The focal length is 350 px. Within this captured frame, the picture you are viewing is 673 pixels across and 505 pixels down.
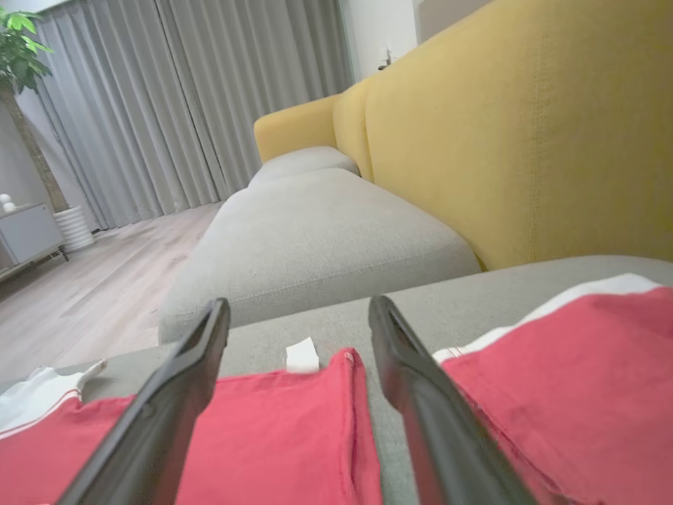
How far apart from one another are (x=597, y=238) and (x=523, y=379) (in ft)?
1.316

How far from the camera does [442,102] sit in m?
0.675

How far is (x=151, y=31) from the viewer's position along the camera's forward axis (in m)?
3.003

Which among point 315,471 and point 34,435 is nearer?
point 315,471

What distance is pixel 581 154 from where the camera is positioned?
1.517ft

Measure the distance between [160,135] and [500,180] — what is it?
11.560 feet

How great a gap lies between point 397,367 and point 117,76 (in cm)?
397.7

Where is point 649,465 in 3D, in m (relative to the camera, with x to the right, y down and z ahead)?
(0.123, 0.083, 0.137)

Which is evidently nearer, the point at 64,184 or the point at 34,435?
the point at 34,435

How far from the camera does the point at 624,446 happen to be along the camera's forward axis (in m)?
0.146

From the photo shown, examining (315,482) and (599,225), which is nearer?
(315,482)

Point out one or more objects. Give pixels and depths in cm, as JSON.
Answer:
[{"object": "yellow backrest", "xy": [547, 140], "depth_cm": 46.6}, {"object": "wooden floor", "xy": [104, 295], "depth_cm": 162.0}]

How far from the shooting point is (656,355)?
0.186 metres

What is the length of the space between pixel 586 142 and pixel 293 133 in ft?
7.903

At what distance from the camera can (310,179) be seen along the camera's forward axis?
1.245 meters

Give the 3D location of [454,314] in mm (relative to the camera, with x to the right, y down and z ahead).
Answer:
(106, 57, 323)

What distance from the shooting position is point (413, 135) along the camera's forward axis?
2.863ft

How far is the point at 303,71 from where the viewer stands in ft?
10.772
